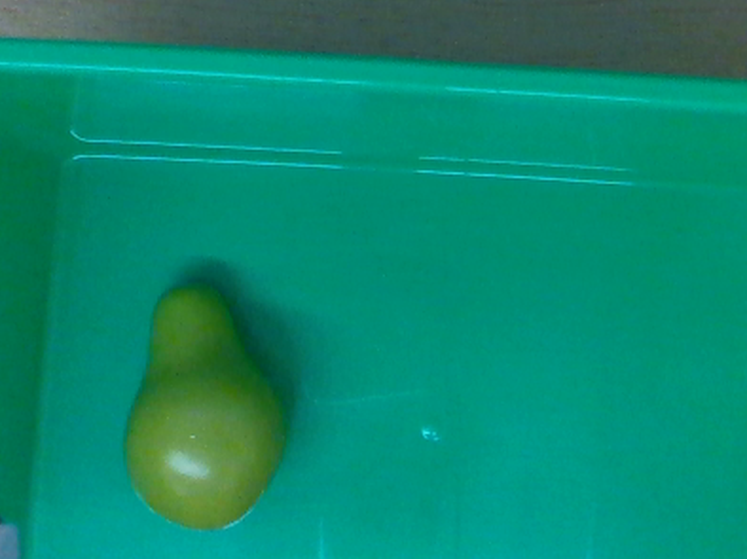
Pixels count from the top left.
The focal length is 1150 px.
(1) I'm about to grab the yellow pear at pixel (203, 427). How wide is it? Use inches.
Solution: 2.3 in.
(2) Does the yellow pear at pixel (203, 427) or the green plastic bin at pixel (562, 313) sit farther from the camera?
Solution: The green plastic bin.
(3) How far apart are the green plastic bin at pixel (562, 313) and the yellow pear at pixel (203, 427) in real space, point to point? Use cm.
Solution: 16.7 cm.
